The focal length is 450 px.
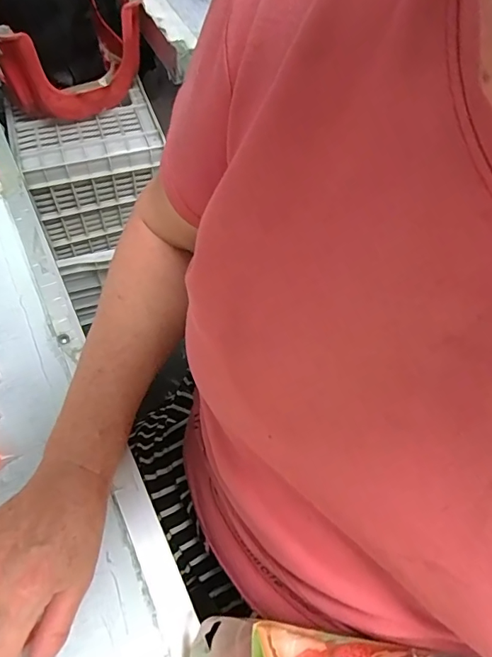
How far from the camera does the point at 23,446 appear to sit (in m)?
0.383

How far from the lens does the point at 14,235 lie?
48.6 centimetres

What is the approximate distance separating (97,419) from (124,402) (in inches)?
0.95

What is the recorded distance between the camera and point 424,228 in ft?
0.554

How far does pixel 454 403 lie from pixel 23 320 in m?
0.396

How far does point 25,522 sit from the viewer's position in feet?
1.014

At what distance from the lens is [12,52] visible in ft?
2.104

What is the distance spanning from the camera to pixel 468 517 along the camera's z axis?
0.658ft

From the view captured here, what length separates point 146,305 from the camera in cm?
36.4

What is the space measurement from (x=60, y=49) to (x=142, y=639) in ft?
2.851

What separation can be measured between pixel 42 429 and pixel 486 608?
1.120ft

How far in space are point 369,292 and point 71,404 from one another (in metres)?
0.261

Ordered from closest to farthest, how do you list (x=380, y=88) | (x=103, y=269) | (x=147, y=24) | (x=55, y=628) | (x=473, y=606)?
(x=380, y=88)
(x=473, y=606)
(x=55, y=628)
(x=147, y=24)
(x=103, y=269)

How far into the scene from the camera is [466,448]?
0.191 meters

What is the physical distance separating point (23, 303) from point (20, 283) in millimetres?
24

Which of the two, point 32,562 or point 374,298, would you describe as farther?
point 32,562

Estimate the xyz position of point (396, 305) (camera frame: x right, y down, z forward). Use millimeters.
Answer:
(61, -10, 188)

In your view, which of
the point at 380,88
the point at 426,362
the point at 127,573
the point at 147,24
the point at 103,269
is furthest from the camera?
the point at 103,269

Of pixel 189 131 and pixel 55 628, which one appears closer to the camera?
pixel 189 131

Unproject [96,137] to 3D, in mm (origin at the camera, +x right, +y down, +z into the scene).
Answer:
(-275, -349, 786)

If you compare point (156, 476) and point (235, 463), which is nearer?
point (235, 463)

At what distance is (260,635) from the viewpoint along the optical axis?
0.839 ft

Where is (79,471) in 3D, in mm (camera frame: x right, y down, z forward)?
(-123, 103, 331)
